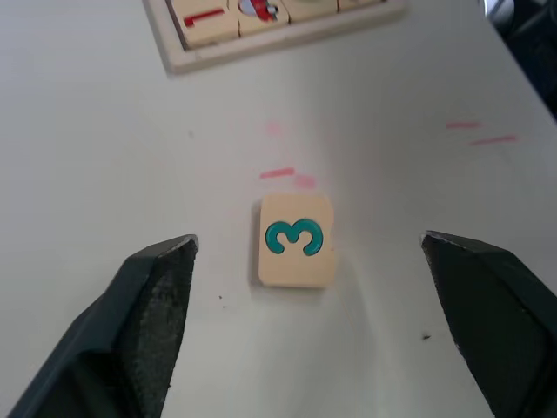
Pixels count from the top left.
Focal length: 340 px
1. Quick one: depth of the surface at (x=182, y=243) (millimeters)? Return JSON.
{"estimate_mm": 91}
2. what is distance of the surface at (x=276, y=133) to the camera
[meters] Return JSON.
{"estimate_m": 0.152}
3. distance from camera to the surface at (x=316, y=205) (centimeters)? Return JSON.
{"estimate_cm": 13.6}
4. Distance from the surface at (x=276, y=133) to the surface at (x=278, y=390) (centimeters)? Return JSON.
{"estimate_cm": 10.1}
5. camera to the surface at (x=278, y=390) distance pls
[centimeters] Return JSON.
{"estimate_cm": 10.9}
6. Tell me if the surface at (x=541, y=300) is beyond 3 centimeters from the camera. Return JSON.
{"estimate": true}
